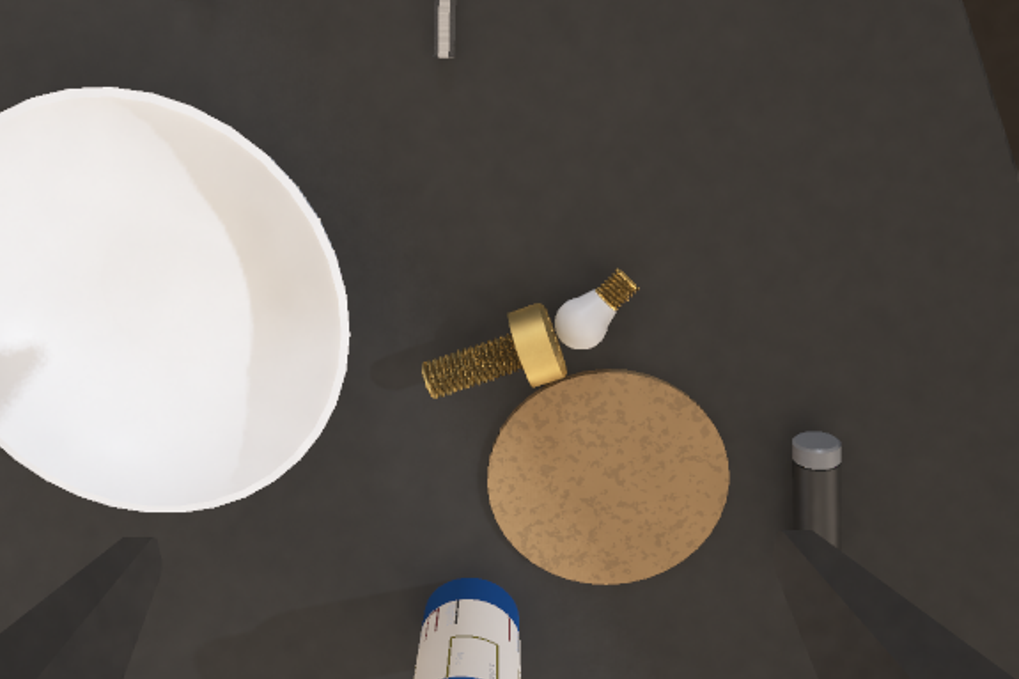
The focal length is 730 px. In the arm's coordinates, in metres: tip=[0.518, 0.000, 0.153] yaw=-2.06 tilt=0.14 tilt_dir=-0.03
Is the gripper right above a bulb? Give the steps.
Bulb: pixel (592, 312)
Spot straight below the gripper: (491, 249)
Offset right in the picture ≈ 0.038 m
Offset up in the picture ≈ -0.020 m
Picture right, in the arm's axes = (cos(yaw), sin(yaw)) = (cos(-2.06), sin(-2.06)) = (-0.470, -0.883)
Picture up, in the arm's axes = (-sin(yaw), cos(yaw)) = (0.883, -0.470)
Move = offset right × picture right + offset up × picture up = 0.038 × (-0.470, -0.883) + (-0.020) × (0.883, -0.470) = (-0.036, -0.024) m
New position = tip + move = (0.518, 0.000) + (-0.036, -0.024) = (0.482, -0.024) m
Distance to move = √((-0.036)² + (-0.024)²) = 0.043 m
Lined up (within 0.02 m)? 0.043 ≥ 0.02, so no
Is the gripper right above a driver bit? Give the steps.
Driver bit: pixel (445, 2)
Spot straight below the gripper: (491, 249)
Offset right in the picture ≈ -0.017 m
Offset up in the picture ≈ 0.089 m
Picture right, in the arm's axes = (cos(yaw), sin(yaw)) = (cos(-2.06), sin(-2.06)) = (-0.470, -0.883)
Picture up, in the arm's axes = (-sin(yaw), cos(yaw)) = (0.883, -0.470)
Move = offset right × picture right + offset up × picture up = -0.017 × (-0.470, -0.883) + 0.089 × (0.883, -0.470) = (0.087, -0.027) m
New position = tip + move = (0.518, 0.000) + (0.087, -0.027) = (0.605, -0.027) m
Distance to move = √(0.087² + (-0.027)²) = 0.091 m
Lined up (within 0.02 m)? 0.091 ≥ 0.02, so no
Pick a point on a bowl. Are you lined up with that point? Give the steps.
Bowl: pixel (132, 300)
Spot straight below the gripper: (491, 249)
Offset right in the picture ≈ -0.148 m
Offset up in the picture ≈ -0.021 m
Picture right, in the arm's axes = (cos(yaw), sin(yaw)) = (cos(-2.06), sin(-2.06)) = (-0.470, -0.883)
Picture up, in the arm's axes = (-sin(yaw), cos(yaw)) = (0.883, -0.470)
Move = offset right × picture right + offset up × picture up = -0.148 × (-0.470, -0.883) + (-0.021) × (0.883, -0.470) = (0.051, 0.141) m
New position = tip + move = (0.518, 0.000) + (0.051, 0.141) = (0.569, 0.141) m
Distance to move = √(0.051² + 0.141²) = 0.150 m
Lined up (within 0.02 m)? 0.150 ≥ 0.02, so no
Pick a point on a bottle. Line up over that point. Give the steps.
Bottle: pixel (466, 667)
Spot straight below the gripper: (491, 249)
Offset right in the picture ≈ -0.009 m
Offset up in the picture ≈ -0.153 m
Picture right, in the arm's axes = (cos(yaw), sin(yaw)) = (cos(-2.06), sin(-2.06)) = (-0.470, -0.883)
Picture up, in the arm's axes = (-sin(yaw), cos(yaw)) = (0.883, -0.470)
Move = offset right × picture right + offset up × picture up = -0.009 × (-0.470, -0.883) + (-0.153) × (0.883, -0.470) = (-0.131, 0.080) m
New position = tip + move = (0.518, 0.000) + (-0.131, 0.080) = (0.387, 0.080) m
Distance to move = √((-0.131)² + 0.080²) = 0.153 m
Lined up to begin with (within 0.02 m)? 0.153 ≥ 0.02, so no
